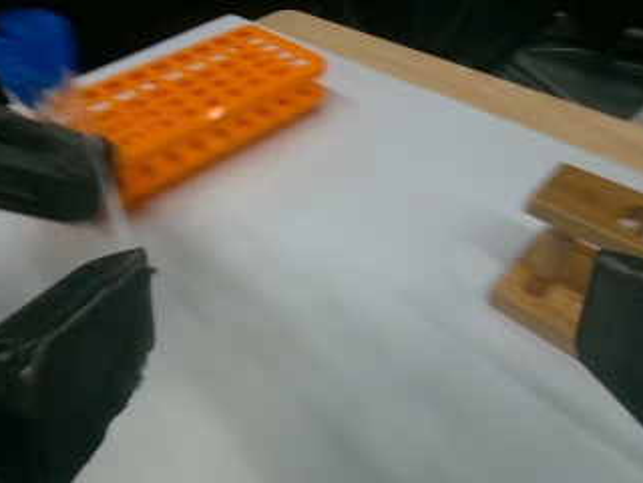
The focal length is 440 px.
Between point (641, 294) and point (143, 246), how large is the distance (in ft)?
0.976

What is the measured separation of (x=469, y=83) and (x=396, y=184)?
20.7cm

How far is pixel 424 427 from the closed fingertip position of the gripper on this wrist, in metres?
0.138

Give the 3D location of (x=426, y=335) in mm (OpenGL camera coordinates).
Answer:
(60, -53, -247)

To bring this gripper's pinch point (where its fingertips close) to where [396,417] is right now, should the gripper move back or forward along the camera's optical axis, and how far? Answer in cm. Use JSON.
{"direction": "forward", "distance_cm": 10.5}

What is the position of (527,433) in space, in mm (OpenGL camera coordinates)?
(99, -92, -208)

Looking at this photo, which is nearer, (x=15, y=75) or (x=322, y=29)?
(x=15, y=75)

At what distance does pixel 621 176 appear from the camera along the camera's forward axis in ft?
1.062

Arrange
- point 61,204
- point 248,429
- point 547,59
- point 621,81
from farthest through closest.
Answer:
point 547,59 > point 621,81 > point 248,429 > point 61,204

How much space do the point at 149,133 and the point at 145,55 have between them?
26.7 centimetres

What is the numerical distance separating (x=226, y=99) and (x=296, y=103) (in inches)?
2.71

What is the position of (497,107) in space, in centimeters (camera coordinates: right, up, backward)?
(17.4, 13.2, -43.2)

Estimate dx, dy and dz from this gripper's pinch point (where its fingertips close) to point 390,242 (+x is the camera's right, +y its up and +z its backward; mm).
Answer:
(39, 6, -184)

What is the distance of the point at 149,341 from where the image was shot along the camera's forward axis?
0.082 m

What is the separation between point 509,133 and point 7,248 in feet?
1.328

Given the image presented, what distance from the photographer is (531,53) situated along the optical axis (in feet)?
5.777

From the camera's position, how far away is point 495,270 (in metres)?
0.274

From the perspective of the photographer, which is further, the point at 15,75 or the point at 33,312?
the point at 15,75

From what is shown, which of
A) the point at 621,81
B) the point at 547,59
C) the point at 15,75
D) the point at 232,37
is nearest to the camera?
the point at 15,75

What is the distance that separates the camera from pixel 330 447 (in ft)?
0.690

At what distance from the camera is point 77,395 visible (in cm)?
6.3

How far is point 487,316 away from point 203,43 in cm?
35.6

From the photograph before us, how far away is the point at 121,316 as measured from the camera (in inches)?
2.85

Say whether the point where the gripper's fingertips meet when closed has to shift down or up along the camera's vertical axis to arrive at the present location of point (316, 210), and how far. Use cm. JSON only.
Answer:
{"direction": "up", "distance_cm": 2.9}

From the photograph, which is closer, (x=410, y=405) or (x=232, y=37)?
(x=410, y=405)

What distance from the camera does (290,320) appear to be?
0.260 metres

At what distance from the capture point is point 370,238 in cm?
29.9
